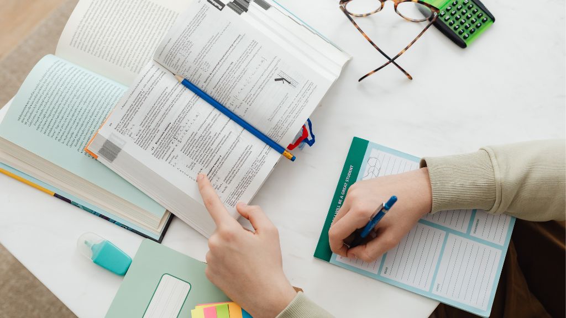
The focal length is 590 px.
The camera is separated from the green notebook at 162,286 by 71.2cm.
